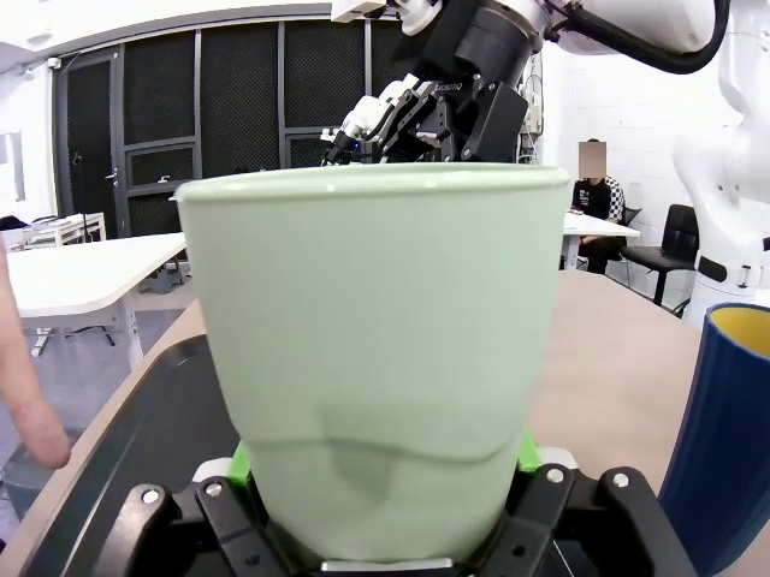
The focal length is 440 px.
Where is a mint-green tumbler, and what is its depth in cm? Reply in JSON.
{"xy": [378, 295], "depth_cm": 6.3}
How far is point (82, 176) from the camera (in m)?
3.985
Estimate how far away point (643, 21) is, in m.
0.241
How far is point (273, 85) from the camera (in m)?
4.076
